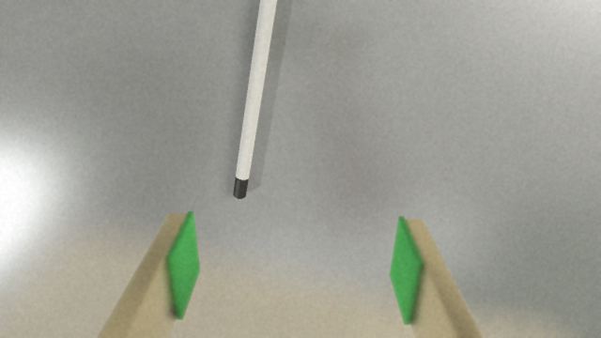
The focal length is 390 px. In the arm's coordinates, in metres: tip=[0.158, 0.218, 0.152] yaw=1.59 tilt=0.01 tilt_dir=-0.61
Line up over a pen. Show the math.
Pen: pixel (254, 95)
Spot straight below the gripper: (301, 99)
Offset right in the image ≈ -0.024 m
Offset up in the image ≈ 0.004 m
Image right, in the arm's axes = (cos(yaw), sin(yaw)) = (cos(1.59), sin(1.59)) = (-0.019, 1.000)
Image up, in the arm's axes = (-sin(yaw), cos(yaw)) = (-1.000, -0.019)
Move = offset right · image right + offset up · image up = -0.024 · (-0.019, 1.000) + 0.004 · (-1.000, -0.019) = (-0.004, -0.024) m
Target = tip + move = (0.158, 0.218) + (-0.004, -0.024) = (0.154, 0.194) m
Distance to move = √((-0.004)² + (-0.024)²) = 0.024 m
Lined up before the move (within 0.02 m)? 0.024 ≥ 0.02, so no
